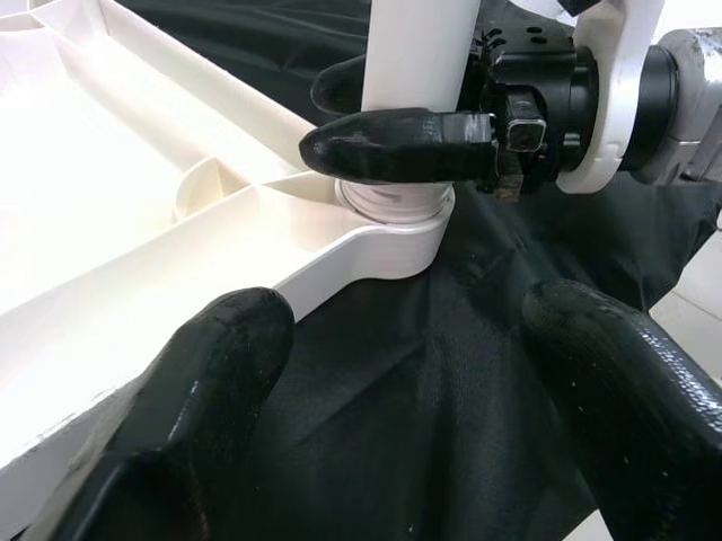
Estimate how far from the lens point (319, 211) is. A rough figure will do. Roughly 20 cm.
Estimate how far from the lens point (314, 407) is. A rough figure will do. Roughly 17 cm.
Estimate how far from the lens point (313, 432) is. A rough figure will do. Roughly 16 cm.
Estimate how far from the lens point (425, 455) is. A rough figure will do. Roughly 16 cm.
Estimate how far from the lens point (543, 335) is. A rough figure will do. Roughly 9 cm.
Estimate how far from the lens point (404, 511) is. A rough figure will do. Roughly 15 cm.
